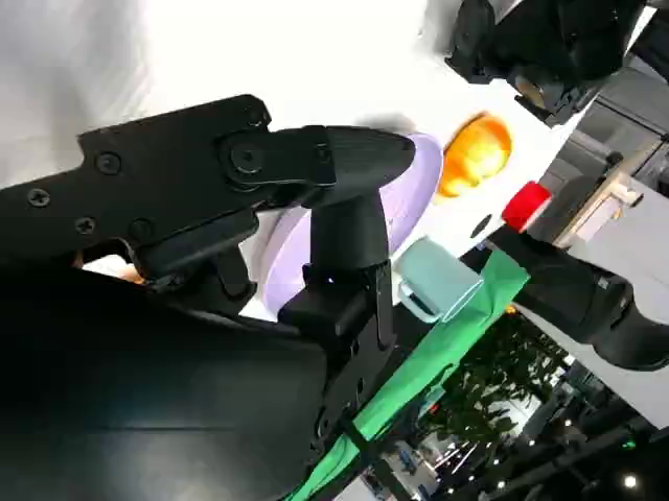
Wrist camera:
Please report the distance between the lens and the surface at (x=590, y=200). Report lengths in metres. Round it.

It's roughly 1.91m from the lens.

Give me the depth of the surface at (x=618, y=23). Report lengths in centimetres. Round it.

That's 20cm.

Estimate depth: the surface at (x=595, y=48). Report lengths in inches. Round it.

The camera is 8in from the surface at (x=595, y=48).

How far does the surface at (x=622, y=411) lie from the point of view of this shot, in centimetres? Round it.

It's roughly 386cm from the lens.

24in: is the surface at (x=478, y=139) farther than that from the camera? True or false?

false

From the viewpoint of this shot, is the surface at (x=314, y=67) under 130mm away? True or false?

false

